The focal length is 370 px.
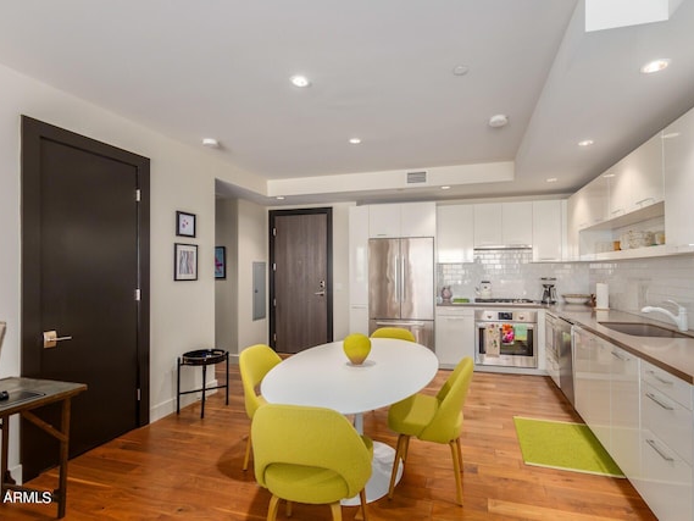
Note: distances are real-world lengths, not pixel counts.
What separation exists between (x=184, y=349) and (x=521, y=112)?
377cm

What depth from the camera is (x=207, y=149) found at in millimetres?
3903

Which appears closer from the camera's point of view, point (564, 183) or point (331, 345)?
point (331, 345)

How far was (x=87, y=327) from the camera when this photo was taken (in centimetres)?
285

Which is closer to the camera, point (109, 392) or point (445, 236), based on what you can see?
point (109, 392)

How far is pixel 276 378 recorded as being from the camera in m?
2.11

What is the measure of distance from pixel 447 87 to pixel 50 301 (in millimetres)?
3115

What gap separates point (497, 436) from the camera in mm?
2998

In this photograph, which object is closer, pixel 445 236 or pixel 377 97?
pixel 377 97

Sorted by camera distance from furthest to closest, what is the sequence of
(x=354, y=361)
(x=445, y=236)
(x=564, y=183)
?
(x=445, y=236) → (x=564, y=183) → (x=354, y=361)

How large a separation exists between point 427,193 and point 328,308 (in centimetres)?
233

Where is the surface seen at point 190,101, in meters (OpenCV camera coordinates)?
(-1.17, -1.19, 2.79)

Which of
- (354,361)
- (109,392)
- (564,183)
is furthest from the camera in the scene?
(564,183)

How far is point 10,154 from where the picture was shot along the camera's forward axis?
7.77ft

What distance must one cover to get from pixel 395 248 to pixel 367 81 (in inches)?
113

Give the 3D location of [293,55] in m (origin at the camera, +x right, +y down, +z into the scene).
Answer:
(-0.31, -1.20, 2.17)

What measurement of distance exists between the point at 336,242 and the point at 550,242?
121 inches

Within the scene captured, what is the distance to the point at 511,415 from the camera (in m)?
3.40

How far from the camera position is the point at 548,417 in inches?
131

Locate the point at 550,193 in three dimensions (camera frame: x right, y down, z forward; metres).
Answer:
(2.83, -0.93, 5.03)

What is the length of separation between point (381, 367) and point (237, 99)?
217 centimetres

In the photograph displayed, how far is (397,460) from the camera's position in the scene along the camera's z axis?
83.1 inches

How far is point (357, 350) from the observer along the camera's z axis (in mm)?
2302
